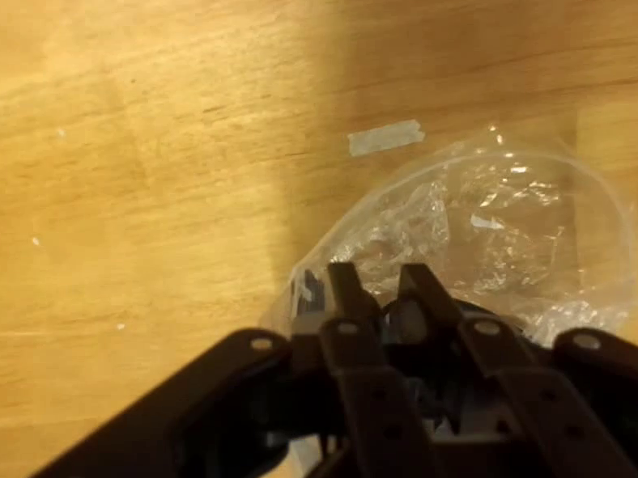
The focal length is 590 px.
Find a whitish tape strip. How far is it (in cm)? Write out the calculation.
Position in the image: (399, 133)
Edge pixels: (349, 146), (420, 129)
Size in pixels = √((420 - 349)² + (146 - 129)²) = 73 px
Actual size ≈ 4.0 cm
Distance = focal length × actual size / size in pixels = 590 × 4.0 / 73 = 32.3 cm
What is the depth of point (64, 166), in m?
0.36
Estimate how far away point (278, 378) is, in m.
0.12
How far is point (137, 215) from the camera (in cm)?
36.9
